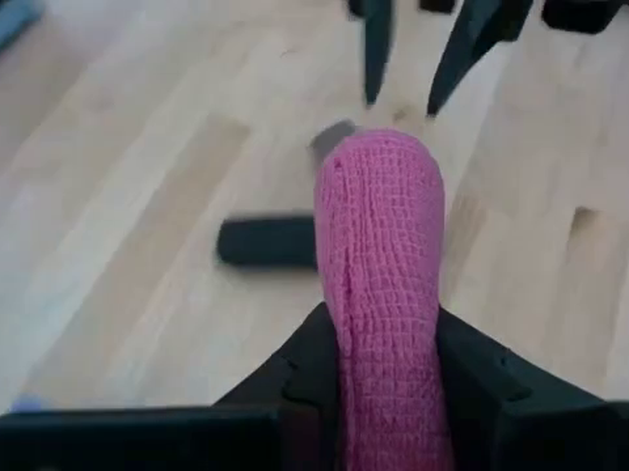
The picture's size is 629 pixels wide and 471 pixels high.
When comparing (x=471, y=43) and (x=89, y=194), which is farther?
(x=89, y=194)

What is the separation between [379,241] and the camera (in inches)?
3.61

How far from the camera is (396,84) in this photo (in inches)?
15.55

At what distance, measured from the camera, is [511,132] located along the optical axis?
367 millimetres

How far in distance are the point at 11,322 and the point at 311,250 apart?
233 millimetres

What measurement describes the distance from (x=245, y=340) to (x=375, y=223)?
0.240m

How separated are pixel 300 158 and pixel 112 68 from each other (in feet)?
0.706

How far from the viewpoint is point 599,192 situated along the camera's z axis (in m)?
0.339

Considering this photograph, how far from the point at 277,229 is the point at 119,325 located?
0.452ft

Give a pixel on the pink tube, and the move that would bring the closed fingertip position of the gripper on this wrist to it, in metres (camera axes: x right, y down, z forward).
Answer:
(381, 262), offset (-0.002, -0.014, -0.019)

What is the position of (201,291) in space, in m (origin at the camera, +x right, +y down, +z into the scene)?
(-0.086, 0.043, 0.328)

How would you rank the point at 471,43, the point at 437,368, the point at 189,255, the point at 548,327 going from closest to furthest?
the point at 437,368 → the point at 471,43 → the point at 548,327 → the point at 189,255

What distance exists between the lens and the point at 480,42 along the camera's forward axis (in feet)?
0.666

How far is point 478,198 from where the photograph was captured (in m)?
0.344

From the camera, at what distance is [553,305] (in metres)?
0.306

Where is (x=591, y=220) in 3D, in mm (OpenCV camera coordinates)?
(225, -12, 330)

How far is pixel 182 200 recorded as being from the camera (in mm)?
360

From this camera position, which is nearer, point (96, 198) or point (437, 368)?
point (437, 368)
